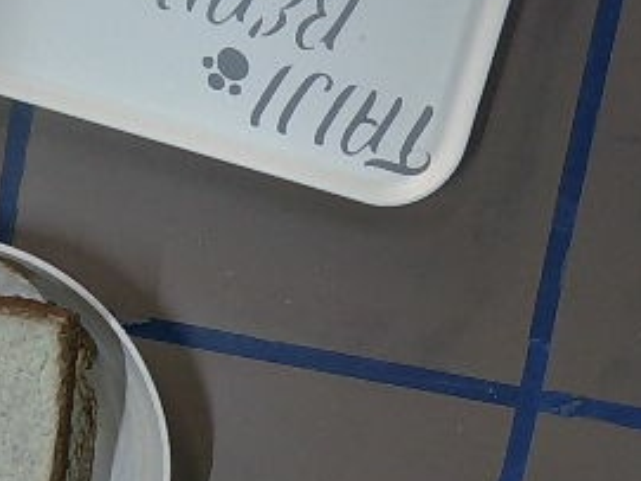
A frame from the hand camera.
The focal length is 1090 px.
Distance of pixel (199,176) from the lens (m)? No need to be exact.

0.49

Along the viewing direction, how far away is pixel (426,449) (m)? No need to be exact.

0.49

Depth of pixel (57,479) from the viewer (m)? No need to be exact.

0.47

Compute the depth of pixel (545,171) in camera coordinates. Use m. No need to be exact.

0.49

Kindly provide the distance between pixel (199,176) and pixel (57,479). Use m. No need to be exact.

0.15

